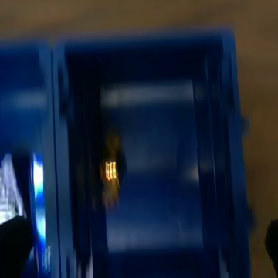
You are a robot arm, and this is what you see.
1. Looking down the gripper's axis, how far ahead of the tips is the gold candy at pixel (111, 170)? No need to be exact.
4 inches
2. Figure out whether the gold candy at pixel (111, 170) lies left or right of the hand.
left
